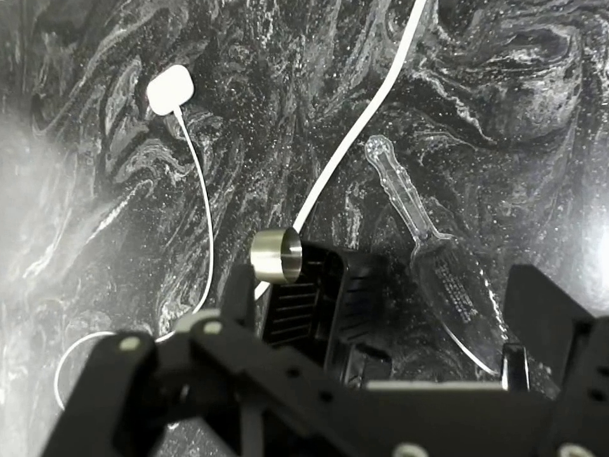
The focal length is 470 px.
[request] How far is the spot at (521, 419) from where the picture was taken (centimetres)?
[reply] Maybe 8.8 centimetres.
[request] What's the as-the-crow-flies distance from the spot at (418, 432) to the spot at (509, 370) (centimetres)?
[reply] It's about 37.7 centimetres.
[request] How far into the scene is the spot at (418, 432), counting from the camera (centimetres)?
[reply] I'd estimate 7.7 centimetres.
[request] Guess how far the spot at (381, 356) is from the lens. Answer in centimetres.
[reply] 45.5 centimetres, roughly.
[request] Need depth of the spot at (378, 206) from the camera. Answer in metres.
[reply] 0.471 metres, roughly.
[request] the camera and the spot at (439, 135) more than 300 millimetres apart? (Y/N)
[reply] Y
